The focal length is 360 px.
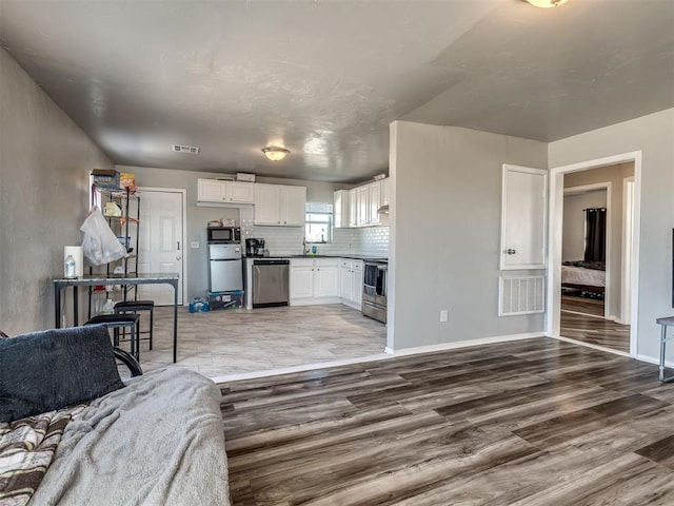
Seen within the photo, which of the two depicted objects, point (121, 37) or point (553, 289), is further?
point (553, 289)

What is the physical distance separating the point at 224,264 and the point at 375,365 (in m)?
3.79

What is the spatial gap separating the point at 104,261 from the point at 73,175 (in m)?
0.94

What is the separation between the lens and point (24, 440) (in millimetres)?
1235

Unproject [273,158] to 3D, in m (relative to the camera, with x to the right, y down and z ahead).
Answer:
(-0.84, -1.24, 4.77)

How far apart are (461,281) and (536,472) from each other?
2.47m

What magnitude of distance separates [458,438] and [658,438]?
1.19m

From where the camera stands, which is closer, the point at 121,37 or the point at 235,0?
the point at 235,0

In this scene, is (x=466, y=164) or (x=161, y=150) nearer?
(x=466, y=164)

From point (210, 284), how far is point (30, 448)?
17.6 feet

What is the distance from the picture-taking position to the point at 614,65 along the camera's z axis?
255 centimetres

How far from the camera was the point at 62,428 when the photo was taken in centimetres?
135

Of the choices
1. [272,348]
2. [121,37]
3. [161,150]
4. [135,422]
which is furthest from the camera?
[161,150]

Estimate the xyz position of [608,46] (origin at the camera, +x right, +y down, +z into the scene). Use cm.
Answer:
(172, -131, 230)

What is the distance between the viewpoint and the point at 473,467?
6.06ft

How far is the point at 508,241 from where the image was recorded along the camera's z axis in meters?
4.36

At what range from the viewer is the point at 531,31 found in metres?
2.12

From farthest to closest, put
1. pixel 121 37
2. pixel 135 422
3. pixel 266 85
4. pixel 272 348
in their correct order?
pixel 272 348 > pixel 266 85 > pixel 121 37 > pixel 135 422

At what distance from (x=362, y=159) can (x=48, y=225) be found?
3868 millimetres

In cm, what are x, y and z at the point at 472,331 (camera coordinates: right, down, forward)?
(156, 90, 418)

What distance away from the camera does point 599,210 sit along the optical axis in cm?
803

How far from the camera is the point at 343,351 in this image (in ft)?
12.6

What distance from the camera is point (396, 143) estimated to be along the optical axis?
12.3ft
